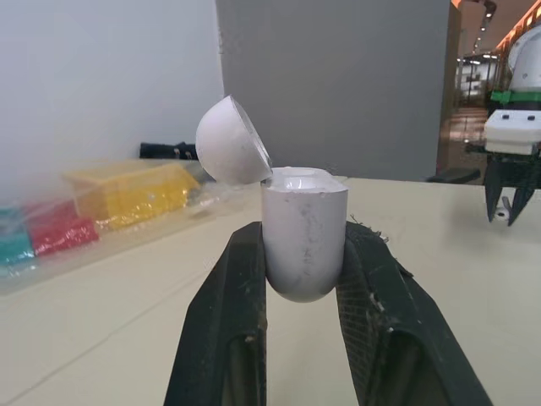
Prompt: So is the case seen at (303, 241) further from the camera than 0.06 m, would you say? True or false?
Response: True.

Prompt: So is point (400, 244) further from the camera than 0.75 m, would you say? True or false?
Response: False.

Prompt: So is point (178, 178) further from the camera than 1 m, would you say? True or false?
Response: False.

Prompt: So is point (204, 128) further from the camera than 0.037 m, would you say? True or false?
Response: True.

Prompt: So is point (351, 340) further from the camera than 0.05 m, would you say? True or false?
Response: True.

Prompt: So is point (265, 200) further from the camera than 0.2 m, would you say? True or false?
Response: False.

